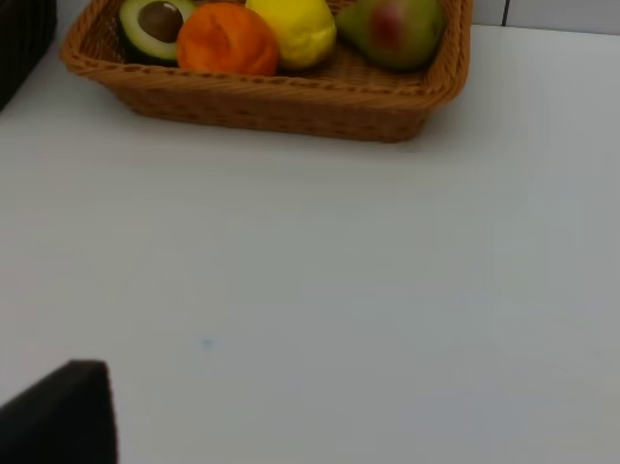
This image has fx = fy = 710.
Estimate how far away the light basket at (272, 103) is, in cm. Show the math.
Physical size ≈ 28.6 cm
Edges: (74, 23), (469, 55)
Size in the image = √((469 − 74)² + (55 − 23)²) = 396 px
Depth = focal length × physical size / size in the image = 710 × 28.6 / 396 = 51.3 cm
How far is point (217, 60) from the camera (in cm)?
51.2
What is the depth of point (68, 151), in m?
0.52
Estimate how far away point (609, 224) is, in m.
0.48
